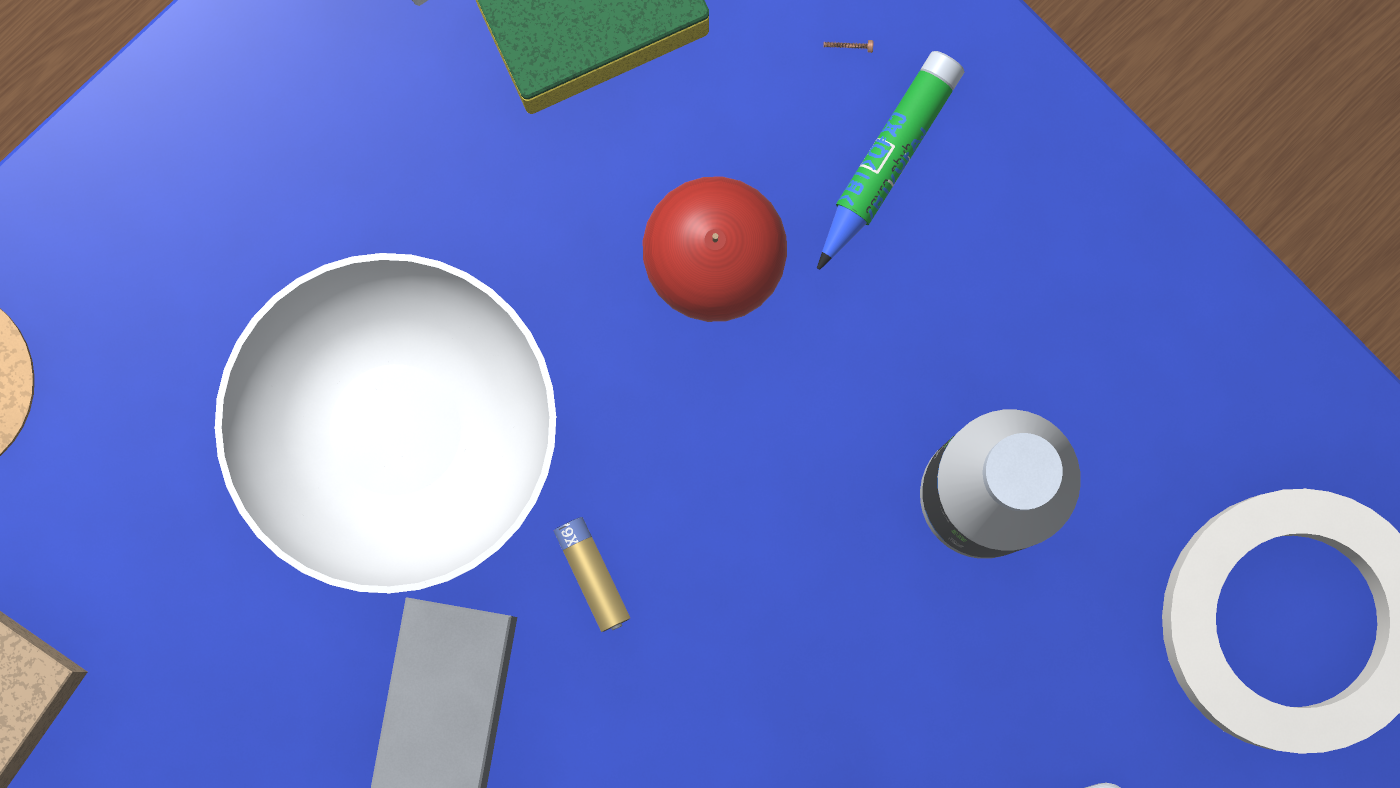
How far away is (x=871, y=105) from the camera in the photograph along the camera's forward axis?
4.293ft

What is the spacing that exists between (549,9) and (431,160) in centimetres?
9.1

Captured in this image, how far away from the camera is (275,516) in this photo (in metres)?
1.265

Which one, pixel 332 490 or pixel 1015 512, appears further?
pixel 332 490

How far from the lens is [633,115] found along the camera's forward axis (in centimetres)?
130.8

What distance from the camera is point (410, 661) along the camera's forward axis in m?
1.243

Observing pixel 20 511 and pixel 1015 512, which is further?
pixel 20 511

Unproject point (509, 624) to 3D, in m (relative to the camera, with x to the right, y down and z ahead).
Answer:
(-0.082, 0.099, 1.245)

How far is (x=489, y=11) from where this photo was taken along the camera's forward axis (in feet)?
4.170

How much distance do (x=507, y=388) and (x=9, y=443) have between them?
22.4 centimetres

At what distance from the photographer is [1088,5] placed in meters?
2.088

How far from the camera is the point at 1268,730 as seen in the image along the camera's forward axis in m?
1.259

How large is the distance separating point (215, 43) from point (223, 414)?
0.178 m

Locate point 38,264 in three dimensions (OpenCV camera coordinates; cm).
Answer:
(-29.7, -5.8, 130.2)

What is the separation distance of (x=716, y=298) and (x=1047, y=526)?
0.182 metres

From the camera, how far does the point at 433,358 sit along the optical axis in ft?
4.243
